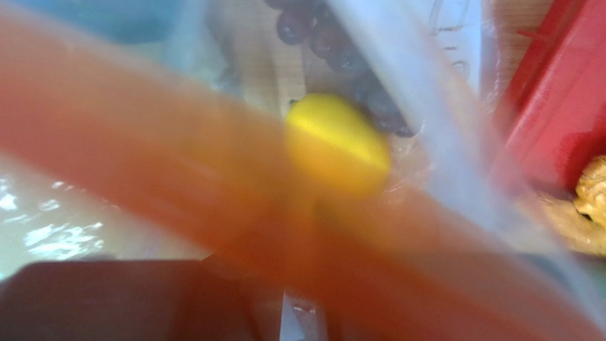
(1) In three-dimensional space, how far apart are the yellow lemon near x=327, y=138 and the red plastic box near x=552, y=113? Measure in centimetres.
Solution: 15.4 centimetres
